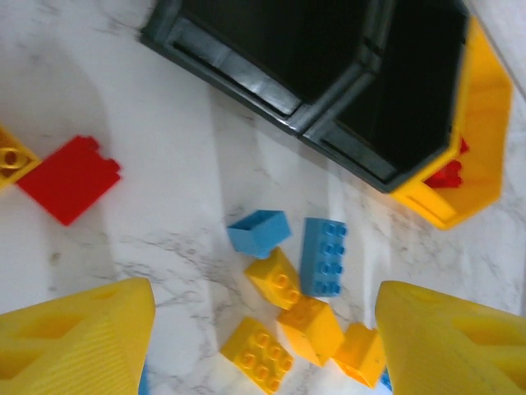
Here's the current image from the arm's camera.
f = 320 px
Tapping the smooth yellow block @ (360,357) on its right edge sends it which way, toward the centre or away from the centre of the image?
toward the centre
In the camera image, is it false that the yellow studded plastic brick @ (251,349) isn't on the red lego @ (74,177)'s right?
yes
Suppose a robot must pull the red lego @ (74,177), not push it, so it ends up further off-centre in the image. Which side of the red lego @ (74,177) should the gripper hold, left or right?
left
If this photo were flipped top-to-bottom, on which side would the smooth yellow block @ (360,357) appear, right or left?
right
